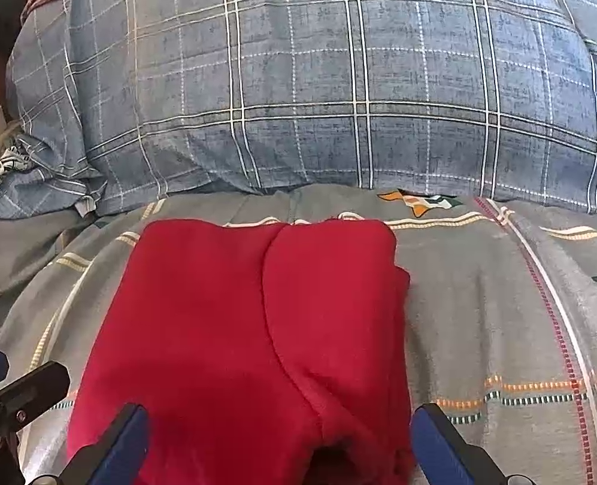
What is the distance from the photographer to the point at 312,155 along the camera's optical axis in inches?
18.53

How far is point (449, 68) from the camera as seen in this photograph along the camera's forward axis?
1.319ft

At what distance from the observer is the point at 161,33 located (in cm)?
45.3

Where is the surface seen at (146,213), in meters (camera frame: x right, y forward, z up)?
(-0.204, 0.471, 0.044)

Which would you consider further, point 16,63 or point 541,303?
point 16,63

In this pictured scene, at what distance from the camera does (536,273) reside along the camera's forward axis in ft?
0.832

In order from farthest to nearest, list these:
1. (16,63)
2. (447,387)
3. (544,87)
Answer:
(16,63), (544,87), (447,387)

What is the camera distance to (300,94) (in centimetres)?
44.5

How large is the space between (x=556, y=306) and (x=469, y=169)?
25.8 cm

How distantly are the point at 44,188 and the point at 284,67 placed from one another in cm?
40.2

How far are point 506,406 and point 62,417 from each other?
0.293 metres

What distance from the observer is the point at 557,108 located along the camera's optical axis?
0.374 m

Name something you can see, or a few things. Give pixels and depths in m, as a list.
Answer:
- big blue plaid pillow (363,64): 0.424 m

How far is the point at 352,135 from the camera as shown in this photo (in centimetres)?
45.1

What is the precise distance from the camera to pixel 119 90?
1.599ft

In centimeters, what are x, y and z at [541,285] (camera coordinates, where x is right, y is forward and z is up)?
(19.0, 24.2, -2.5)

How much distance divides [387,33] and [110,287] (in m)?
0.439

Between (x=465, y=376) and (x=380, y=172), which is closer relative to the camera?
(x=465, y=376)
